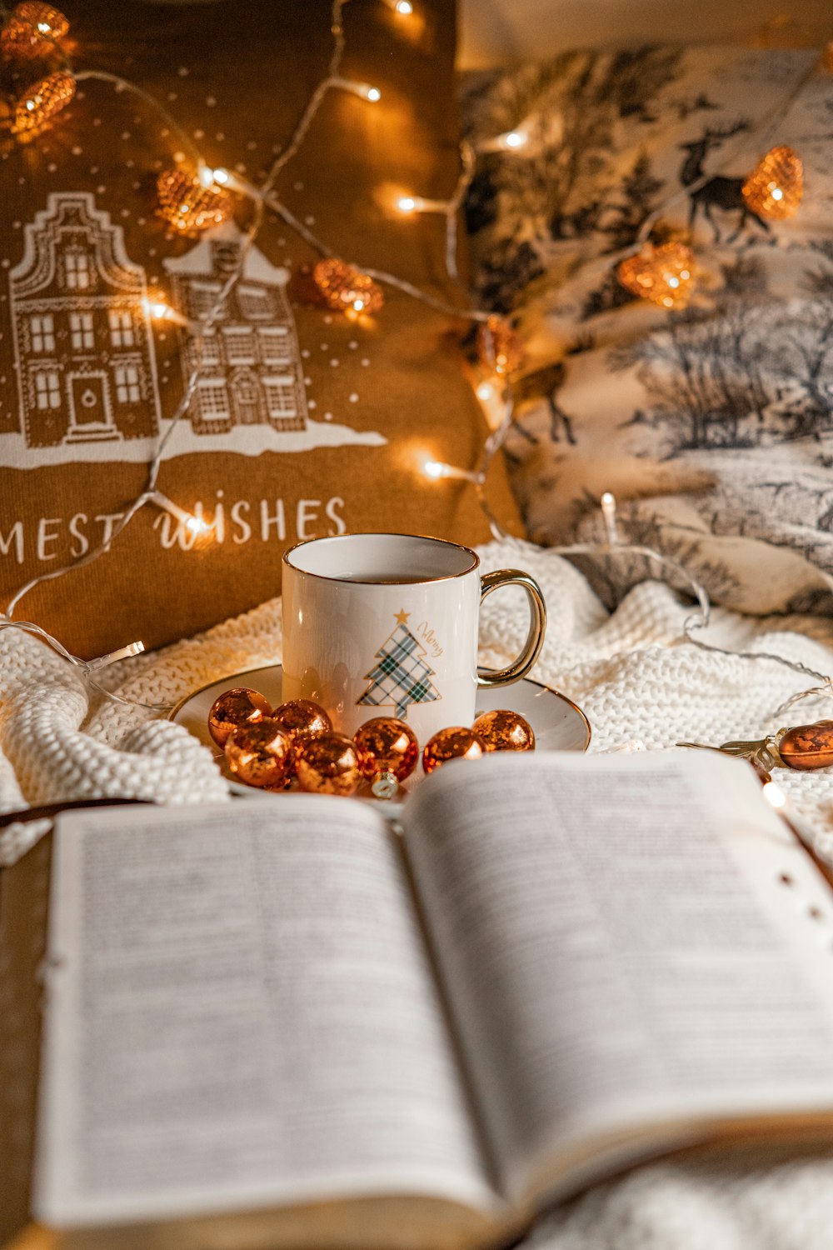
Query: What's the camera depth reading for the white saucer at column 517, row 697, in inches? Reply in plain English.
Result: 27.8 inches, roughly.
Query: What does the white saucer at column 517, row 697 measure lengthwise, in inches? Reply in plain English.
Result: around 7.6 inches
Query: Please, the length of the white ceramic mug at column 392, row 629, in inches? Reply in plain English.
Result: It comes to about 4.4 inches.
